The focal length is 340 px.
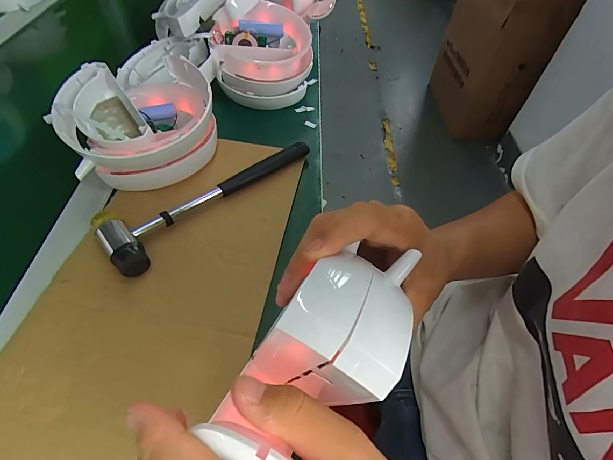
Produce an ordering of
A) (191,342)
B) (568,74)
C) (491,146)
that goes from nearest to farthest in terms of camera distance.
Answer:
(191,342)
(568,74)
(491,146)

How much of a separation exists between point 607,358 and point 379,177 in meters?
1.35

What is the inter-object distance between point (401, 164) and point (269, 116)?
3.893 ft

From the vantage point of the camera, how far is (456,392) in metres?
0.33

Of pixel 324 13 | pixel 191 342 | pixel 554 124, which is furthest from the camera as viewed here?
pixel 554 124

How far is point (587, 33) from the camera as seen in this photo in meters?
1.13

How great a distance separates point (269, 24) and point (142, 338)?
476 mm

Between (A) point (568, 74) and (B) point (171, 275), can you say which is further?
(A) point (568, 74)

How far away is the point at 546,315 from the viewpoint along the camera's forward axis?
27.2 centimetres

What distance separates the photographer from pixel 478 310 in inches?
15.67

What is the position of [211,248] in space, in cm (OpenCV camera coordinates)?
(-9.9, 1.9, 34.9)

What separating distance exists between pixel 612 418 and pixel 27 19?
43.73 inches

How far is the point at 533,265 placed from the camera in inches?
11.84

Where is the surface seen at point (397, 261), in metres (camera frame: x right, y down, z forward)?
(0.056, 0.019, 0.205)

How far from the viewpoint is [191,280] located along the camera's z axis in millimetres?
328

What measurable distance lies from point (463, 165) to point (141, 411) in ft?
5.74

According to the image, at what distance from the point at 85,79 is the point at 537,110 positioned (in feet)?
5.20

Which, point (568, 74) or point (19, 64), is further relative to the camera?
point (568, 74)

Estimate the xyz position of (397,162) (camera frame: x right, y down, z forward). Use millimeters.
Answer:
(428, -319, 1580)

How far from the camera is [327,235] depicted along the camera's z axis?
0.570 feet

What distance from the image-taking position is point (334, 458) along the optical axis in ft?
0.44

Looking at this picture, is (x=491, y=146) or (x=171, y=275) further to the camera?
(x=491, y=146)

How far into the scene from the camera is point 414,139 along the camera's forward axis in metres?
1.70
